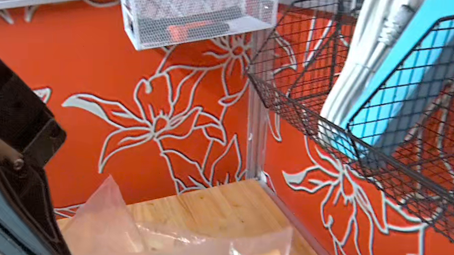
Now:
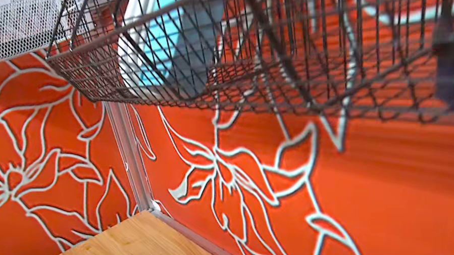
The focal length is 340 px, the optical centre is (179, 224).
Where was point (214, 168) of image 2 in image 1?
[338, 178]
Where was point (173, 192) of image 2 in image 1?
[286, 175]
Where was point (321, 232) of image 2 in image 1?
out of view
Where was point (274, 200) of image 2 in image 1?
[385, 229]
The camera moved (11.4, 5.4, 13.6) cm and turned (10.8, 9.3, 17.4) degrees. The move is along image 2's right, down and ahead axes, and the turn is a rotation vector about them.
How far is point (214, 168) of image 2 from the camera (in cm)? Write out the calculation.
Same point in image 1: (338, 178)
Lens distortion: small
Corrected for the turn = (338, 178) rotated by (-10.8, -9.3, -17.4) degrees = (264, 208)
Parallax in x = 264 - 214 = 50 px
Pixels from centre = 264 - 179 = 85 px
Depth = (focal length · move right - pixels from centre · move ahead) / parallax = (340 · 11.4 - 85 · 13.6) / 50 = (3876 - 1156) / 50 = 2720 / 50 = 54.4 cm
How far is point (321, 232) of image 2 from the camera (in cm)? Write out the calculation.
Same point in image 1: out of view, so can't triangulate
Depth ≈ 41.0 cm
